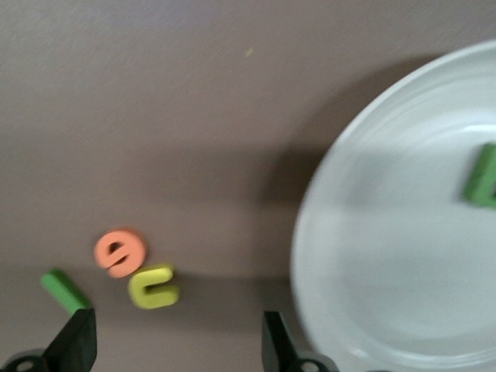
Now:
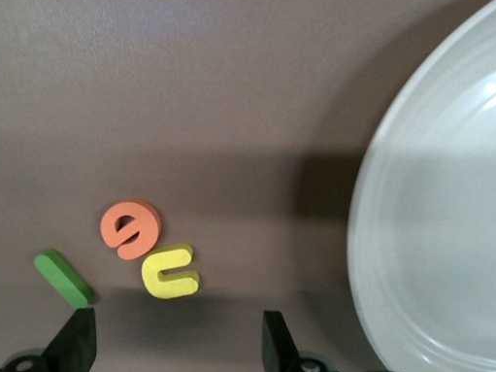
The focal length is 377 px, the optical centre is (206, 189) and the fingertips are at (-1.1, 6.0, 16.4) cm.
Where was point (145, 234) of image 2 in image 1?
[132, 257]
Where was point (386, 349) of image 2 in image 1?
[325, 344]
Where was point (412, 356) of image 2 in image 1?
[348, 352]
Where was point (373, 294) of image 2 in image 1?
[314, 292]
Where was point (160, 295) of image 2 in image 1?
[145, 306]
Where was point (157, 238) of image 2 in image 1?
[143, 260]
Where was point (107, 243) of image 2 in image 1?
[100, 264]
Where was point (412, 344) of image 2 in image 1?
[348, 341]
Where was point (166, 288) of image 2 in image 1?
[150, 300]
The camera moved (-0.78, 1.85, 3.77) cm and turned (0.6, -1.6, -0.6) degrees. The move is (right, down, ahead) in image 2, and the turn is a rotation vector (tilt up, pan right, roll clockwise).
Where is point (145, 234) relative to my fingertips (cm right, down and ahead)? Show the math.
In image 1: (132, 257)
Lens distortion: small
Without the rotation = (132, 257) rotated by (-0.6, 1.6, 0.6) degrees = (142, 260)
Shift in y = 260 − 234 = 26 px
Pixels from centre = 260 − 189 = 71 px
Depth = (focal length × move down − pixels from centre × move ahead) / shift = (377 × 1.85 − 71 × 3.77) / 26 = (697.45 − 267.67) / 26 = 429.78 / 26 = 16.5 cm
Right of the camera = (x − centre x) × depth / focal length = (145 − 206) × 16.5 / 377 = -2.7 cm
Down from the camera = (y − centre y) × depth / focal length = (234 − 189) × 16.5 / 377 = 2.0 cm
Offset = (right, down, depth) − fingertips = (-2.7, 2.0, 16.5) − (-1.1, 6.0, 16.4) = (-1.6, -4.0, 0.1) cm
Between the fingers? no
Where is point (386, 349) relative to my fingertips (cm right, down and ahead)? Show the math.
In image 1: (325, 344)
Lens distortion: small
Without the rotation = (325, 344) rotated by (-0.6, 1.6, 0.6) degrees = (336, 351)
Shift in x = 336 − 386 = -50 px
Pixels from centre = 336 − 206 = 130 px
Depth = (focal length × move right − pixels from centre × move ahead) / shift = (377 × (-0.78) − 130 × 3.77) / (-50) = (-294.06 − 490.1) / (-50) = -784.16 / (-50) = 15.7 cm
Right of the camera = (x − centre x) × depth / focal length = (386 − 206) × 15.7 / 377 = 7.5 cm
Down from the camera = (y − centre y) × depth / focal length = (349 − 189) × 15.7 / 377 = 6.7 cm
Offset = (right, down, depth) − fingertips = (7.5, 6.7, 15.7) − (-1.1, 6.0, 16.4) = (8.6, 0.7, -0.7) cm
Between the fingers? no
